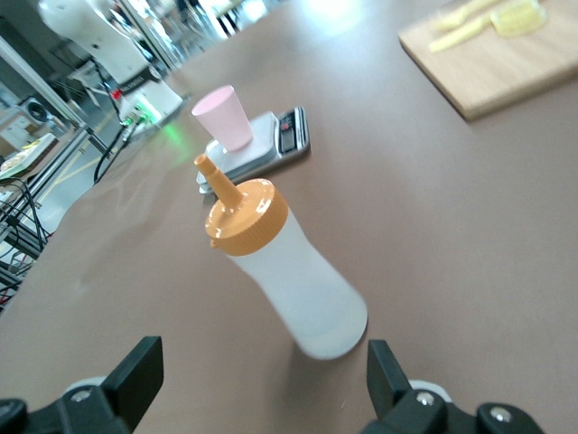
Operator: Which way should you move, and how far in each direction, so you point directly at the nozzle? No need to be exact.
Robot: 3 cm to the left, 7 cm up
Operator: tool tip to the pink cup, distance please
No need to be exact.
Robot: 44 cm
Operator: Please say distance from gripper finger tip until the bottle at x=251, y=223. No need to be exact.
Robot: 7 cm
Operator: Compute the distance along the gripper's forward axis from the finger tips to the nozzle. No need to be exact.
Robot: 6 cm
